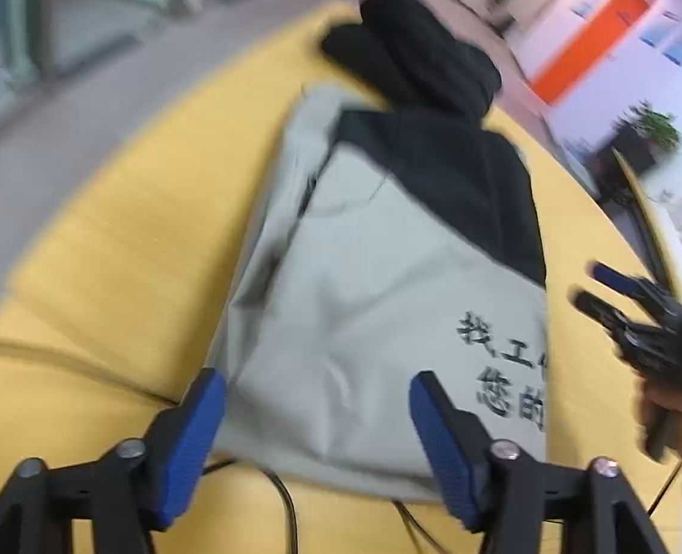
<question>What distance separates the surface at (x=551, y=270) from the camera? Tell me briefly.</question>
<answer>Maybe 38.6 cm.</answer>
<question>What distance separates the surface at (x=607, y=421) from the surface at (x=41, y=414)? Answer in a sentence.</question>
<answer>I get 50.1 cm.</answer>
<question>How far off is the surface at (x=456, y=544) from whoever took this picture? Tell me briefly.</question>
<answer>Estimated at 18.5 cm.</answer>
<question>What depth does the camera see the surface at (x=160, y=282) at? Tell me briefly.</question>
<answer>Somewhere near 18.3 cm.</answer>
